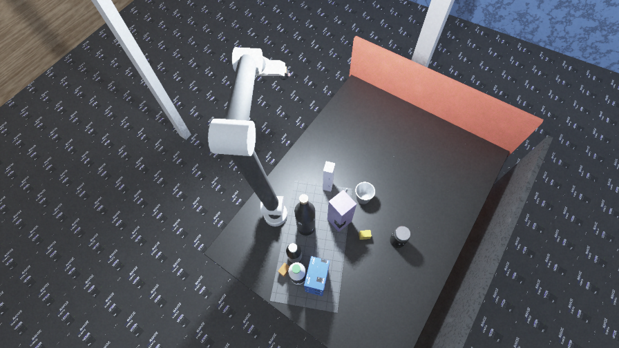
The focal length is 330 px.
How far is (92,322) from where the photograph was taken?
2.048 meters

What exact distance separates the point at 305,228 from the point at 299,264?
142 millimetres

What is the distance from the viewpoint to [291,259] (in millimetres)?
1256

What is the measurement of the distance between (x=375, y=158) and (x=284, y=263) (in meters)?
0.622

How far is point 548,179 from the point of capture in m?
2.426

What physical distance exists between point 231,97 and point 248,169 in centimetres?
17.7

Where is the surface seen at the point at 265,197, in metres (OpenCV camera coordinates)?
(-0.141, 0.075, 1.079)

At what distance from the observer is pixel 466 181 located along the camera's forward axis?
57.45 inches

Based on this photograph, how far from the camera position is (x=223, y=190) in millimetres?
2434

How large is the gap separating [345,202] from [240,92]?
584mm

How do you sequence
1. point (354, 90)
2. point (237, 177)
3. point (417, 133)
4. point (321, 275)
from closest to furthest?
point (321, 275), point (417, 133), point (354, 90), point (237, 177)

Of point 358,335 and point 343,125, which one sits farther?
point 343,125

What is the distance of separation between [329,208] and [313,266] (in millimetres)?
227

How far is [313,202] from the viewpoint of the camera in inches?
56.17

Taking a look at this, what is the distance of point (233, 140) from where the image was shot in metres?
0.676

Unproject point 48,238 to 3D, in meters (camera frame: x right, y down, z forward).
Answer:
(-1.788, 0.443, 2.296)

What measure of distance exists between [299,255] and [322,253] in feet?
0.430

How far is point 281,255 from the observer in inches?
52.23

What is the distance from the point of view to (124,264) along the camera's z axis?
2207mm

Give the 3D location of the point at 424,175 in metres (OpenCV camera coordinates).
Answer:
(0.508, 0.005, 1.478)

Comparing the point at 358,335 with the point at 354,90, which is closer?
the point at 358,335

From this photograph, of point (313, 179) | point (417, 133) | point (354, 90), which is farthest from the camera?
point (354, 90)
